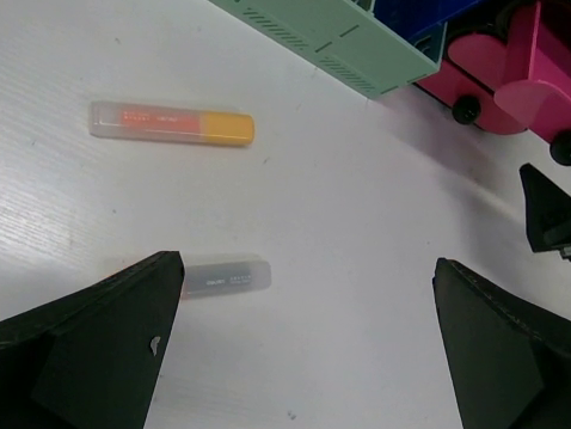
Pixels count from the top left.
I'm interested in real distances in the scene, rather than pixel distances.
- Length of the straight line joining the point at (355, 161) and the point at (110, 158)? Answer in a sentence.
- The segment joining the point at (355, 161) and the point at (110, 158) has a length of 0.217 m.
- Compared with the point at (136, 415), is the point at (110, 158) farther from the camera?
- Yes.
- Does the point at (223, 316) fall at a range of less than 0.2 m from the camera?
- No.
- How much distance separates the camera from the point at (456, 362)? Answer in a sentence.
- The camera is separated from the point at (456, 362) by 0.119 m.
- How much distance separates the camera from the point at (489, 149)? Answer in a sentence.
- From where the picture was taken, the point at (489, 149) is about 0.556 m away.
